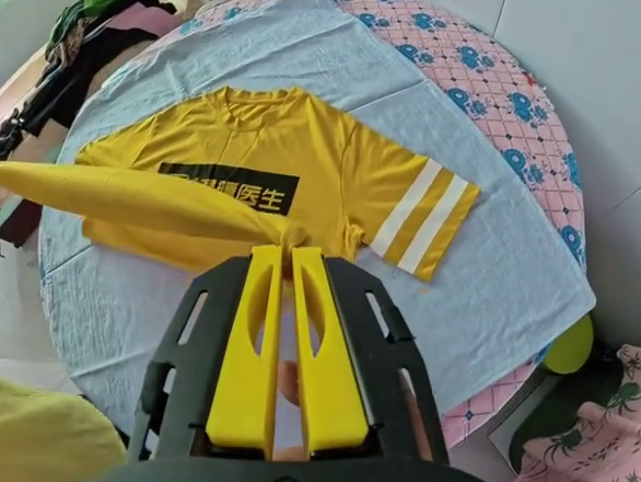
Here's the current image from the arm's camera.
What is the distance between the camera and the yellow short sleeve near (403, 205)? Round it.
It's 0.53 meters away.
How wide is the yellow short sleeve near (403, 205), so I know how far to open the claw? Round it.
Best guess: 0.24 meters.
